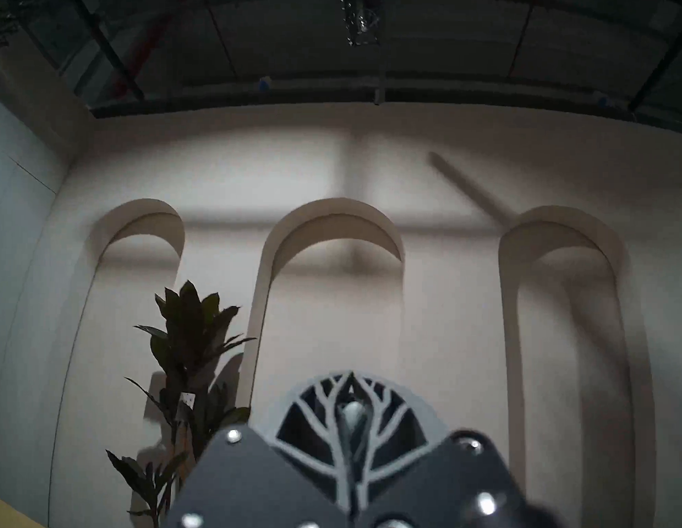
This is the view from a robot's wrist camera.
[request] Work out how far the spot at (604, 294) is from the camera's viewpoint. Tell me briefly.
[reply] 176 centimeters.
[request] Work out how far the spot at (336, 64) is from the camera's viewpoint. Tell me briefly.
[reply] 376 centimeters.
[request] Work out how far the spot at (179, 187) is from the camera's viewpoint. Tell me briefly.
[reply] 214 centimeters.
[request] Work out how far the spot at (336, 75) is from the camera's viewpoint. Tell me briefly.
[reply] 388 centimeters.
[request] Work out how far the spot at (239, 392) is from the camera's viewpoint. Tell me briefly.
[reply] 162 centimeters.
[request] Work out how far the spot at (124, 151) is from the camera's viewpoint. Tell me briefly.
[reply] 234 centimeters.
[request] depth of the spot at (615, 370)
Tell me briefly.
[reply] 158 centimeters.
